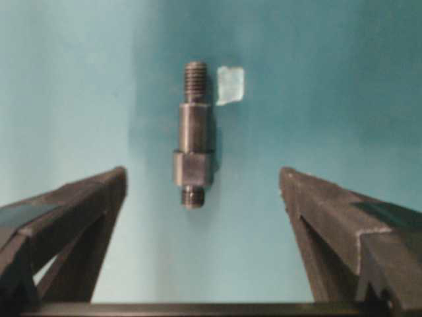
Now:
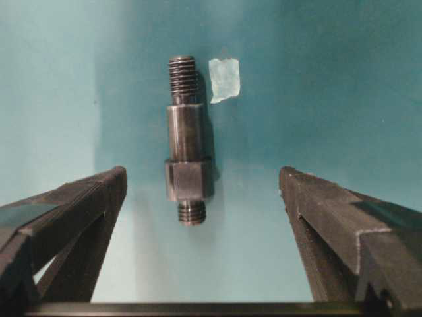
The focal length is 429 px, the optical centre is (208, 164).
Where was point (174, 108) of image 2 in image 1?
[185, 106]
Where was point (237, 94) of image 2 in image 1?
[240, 98]
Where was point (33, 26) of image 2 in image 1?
[70, 26]
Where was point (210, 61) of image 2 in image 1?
[219, 68]
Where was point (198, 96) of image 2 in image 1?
[207, 97]
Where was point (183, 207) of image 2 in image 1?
[186, 192]
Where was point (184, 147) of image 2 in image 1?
[191, 140]
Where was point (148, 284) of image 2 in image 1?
[150, 257]
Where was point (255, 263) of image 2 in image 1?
[244, 246]
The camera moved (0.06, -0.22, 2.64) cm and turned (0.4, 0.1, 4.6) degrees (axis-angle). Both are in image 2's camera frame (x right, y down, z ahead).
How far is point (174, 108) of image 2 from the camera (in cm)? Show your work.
Same point in image 1: (185, 106)
Lens distortion: small
With the camera's turn undone = (185, 106) rotated by (-0.4, -0.1, -4.6) degrees = (180, 111)
Shift in x = 180 − 174 = 6 px, too small to triangulate
Depth by eye ≈ 15.3 cm
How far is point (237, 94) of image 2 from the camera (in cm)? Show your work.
Same point in image 1: (240, 98)
Lens distortion: small
With the camera's turn undone = (240, 98) rotated by (-0.4, -0.1, -4.6) degrees = (234, 99)
Shift in y = 99 − 94 = 5 px, too small to triangulate
Depth by eye ≈ 16.1 cm
